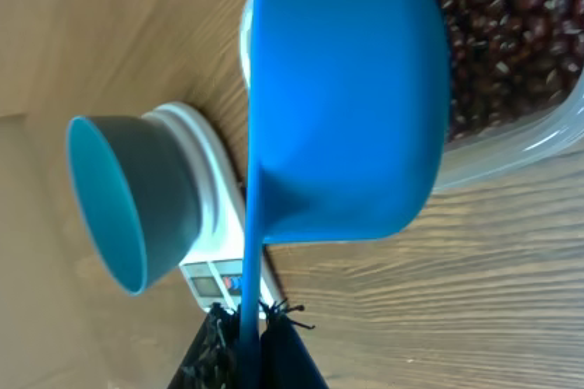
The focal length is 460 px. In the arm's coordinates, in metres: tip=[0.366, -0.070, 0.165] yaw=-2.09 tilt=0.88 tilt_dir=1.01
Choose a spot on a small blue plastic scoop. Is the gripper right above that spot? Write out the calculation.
Small blue plastic scoop: pixel (350, 65)
Where the gripper would land: (570, 151)
Error right in the picture ≈ -0.008 m
Error up in the picture ≈ 0.051 m
Picture right, in the arm's axes = (cos(yaw), sin(yaw)) = (cos(-2.09), sin(-2.09)) = (-0.496, -0.868)
Picture up, in the arm's axes = (-sin(yaw), cos(yaw)) = (0.868, -0.496)
Move = error right · picture right + error up · picture up = -0.008 · (-0.496, -0.868) + 0.051 · (0.868, -0.496) = (0.048, -0.018) m
New position = tip + move = (0.366, -0.070) + (0.048, -0.018) = (0.414, -0.088) m
Distance to move = √(0.048² + (-0.018)²) = 0.051 m
Lined up (within 0.02 m)? 0.051 ≥ 0.02, so no
